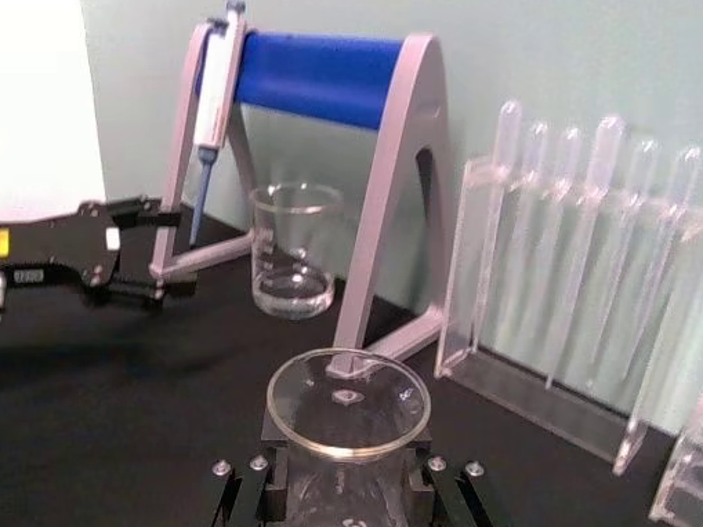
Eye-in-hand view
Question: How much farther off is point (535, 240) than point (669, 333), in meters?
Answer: 0.064

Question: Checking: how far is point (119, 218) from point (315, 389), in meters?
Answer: 0.307

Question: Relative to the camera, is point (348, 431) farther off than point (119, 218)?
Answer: nope

